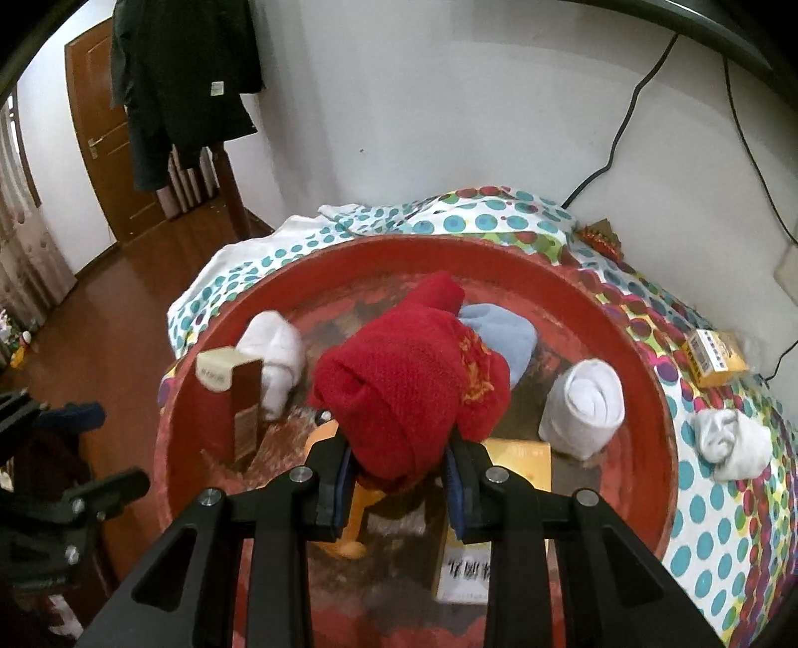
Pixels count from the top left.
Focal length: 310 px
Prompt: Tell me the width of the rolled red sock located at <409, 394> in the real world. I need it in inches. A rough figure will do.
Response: 2 inches

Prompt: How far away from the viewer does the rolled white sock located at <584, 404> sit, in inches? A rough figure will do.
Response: 6 inches

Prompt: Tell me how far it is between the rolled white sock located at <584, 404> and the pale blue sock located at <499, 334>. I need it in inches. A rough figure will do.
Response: 3 inches

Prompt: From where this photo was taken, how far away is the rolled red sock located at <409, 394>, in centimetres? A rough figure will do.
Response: 9 centimetres

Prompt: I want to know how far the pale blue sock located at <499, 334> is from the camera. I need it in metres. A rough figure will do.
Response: 0.18 metres

